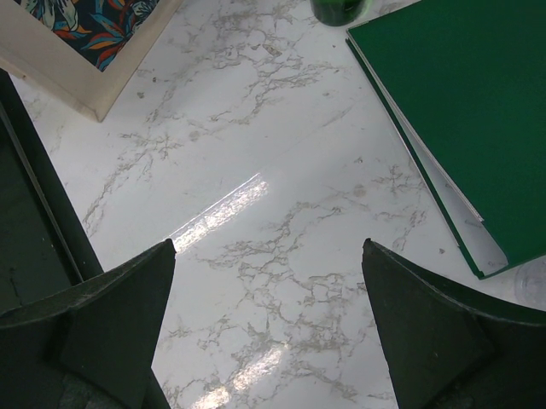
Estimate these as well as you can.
What's the straight-line gap from fingertip to the green bottle? Answer in mm. roughly 318 mm
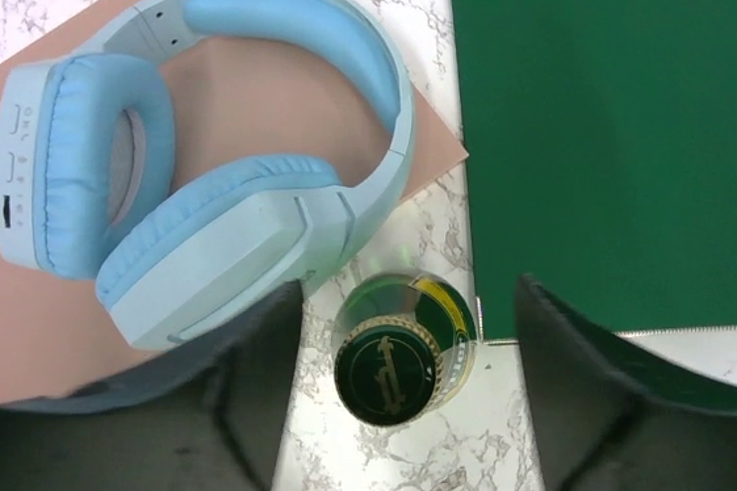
What's the straight-line gap from fingertip to the gold-capped bottle? Answer in mm. roughly 20 mm
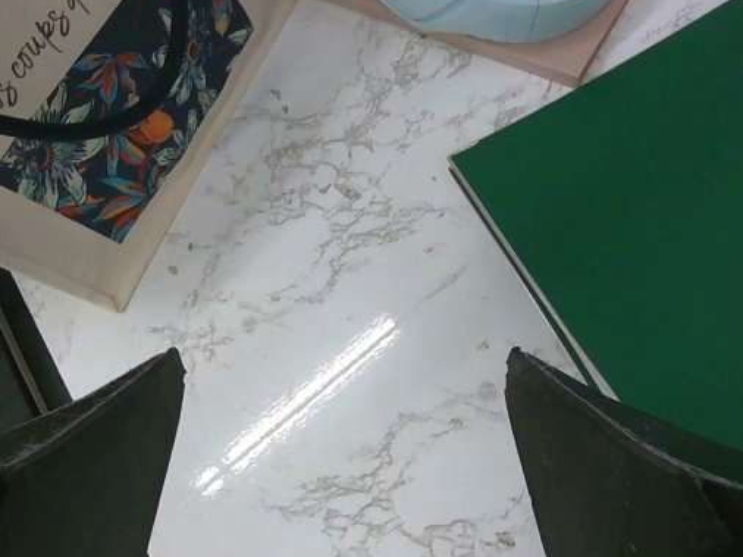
What's the straight-line gap from fingertip to the canvas bag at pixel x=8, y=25? Answer in mm. roughly 326 mm
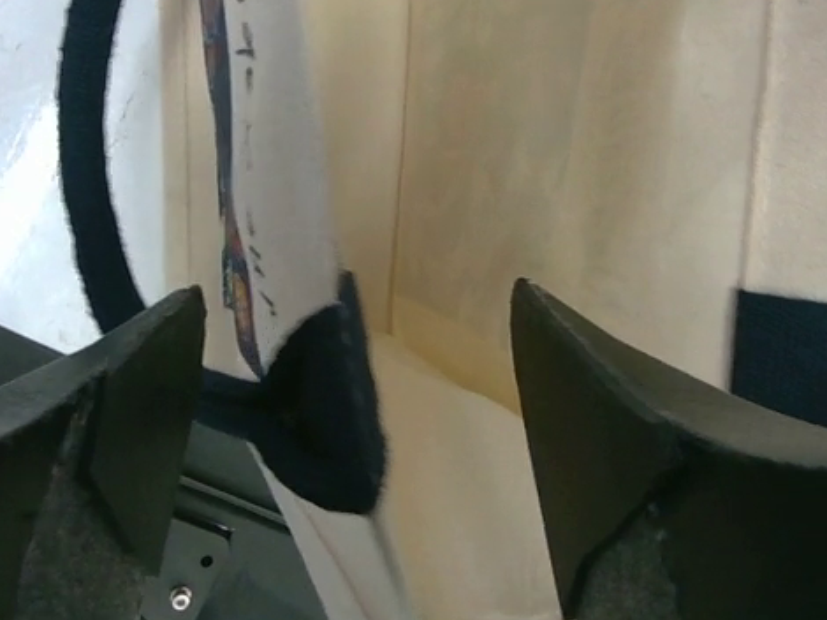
What's the straight-line gap from fingertip to the bag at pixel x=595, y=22? Answer in mm. roughly 166 mm
